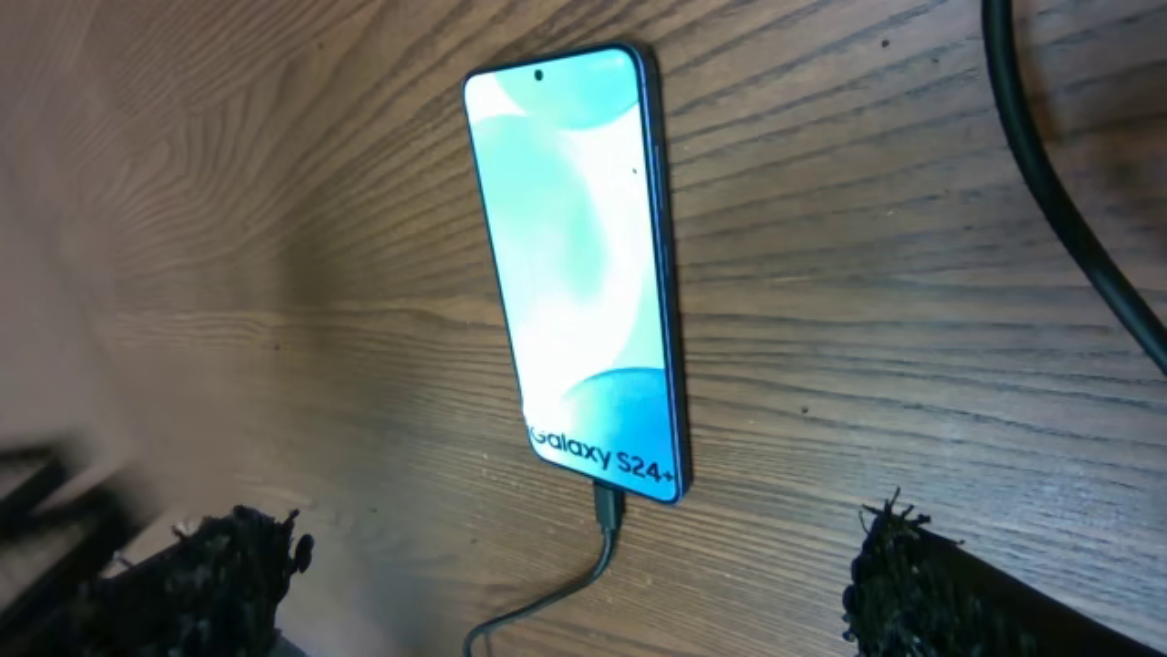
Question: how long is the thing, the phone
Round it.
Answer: Approximately 16 cm.

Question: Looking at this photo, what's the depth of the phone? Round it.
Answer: The phone sits about 18 cm away.

